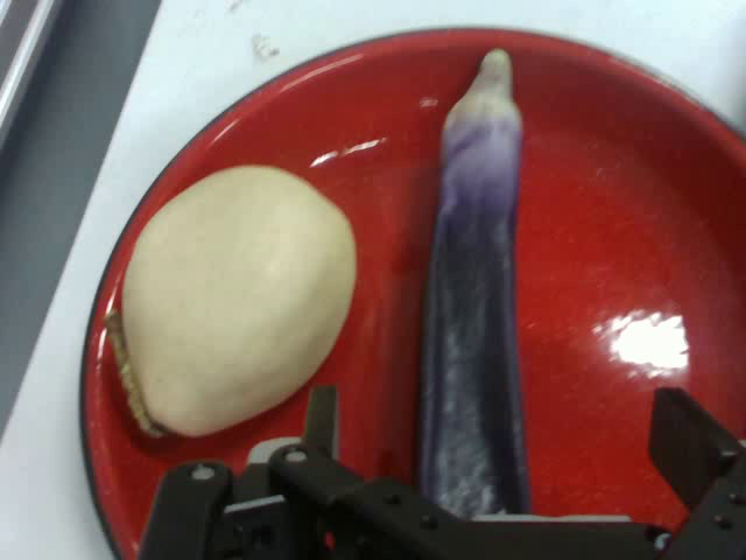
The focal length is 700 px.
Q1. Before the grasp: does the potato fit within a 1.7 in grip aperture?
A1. No.

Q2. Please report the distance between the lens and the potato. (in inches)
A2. 8.2

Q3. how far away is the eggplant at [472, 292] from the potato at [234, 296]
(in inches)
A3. 3.0

